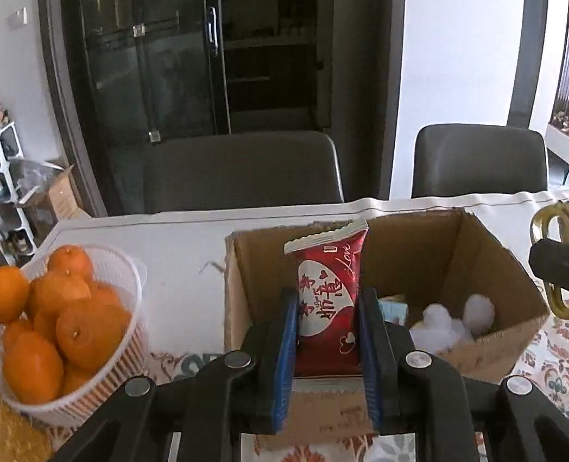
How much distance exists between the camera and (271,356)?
0.279 ft

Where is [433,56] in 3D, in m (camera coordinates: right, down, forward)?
(0.601, -0.725, 1.144)

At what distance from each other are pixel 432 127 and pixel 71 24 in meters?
1.57

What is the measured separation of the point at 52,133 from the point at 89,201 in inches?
16.07

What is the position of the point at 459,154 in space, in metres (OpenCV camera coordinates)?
(0.363, -0.158, 0.616)

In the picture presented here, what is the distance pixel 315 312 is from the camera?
11.0 cm

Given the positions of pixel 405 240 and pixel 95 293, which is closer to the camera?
pixel 405 240

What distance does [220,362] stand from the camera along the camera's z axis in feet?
0.27

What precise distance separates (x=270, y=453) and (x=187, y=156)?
496 mm

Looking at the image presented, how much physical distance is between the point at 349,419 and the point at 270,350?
0.19 metres

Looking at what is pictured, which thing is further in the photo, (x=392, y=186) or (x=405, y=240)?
(x=392, y=186)

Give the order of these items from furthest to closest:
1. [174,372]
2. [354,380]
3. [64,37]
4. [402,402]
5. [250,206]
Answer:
[64,37] → [250,206] → [174,372] → [354,380] → [402,402]

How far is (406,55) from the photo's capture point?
3.774 ft

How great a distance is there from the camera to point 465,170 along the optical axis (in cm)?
61.9

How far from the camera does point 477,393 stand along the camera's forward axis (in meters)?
0.07

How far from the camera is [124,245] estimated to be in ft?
1.77

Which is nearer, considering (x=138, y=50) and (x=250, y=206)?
(x=250, y=206)

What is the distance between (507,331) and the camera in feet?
0.60

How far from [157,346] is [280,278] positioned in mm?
191

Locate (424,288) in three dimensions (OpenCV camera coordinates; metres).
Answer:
(0.159, 0.067, 0.356)

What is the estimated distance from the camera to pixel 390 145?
55.01 inches

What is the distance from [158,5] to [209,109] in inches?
21.32

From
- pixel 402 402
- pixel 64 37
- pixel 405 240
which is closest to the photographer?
pixel 402 402
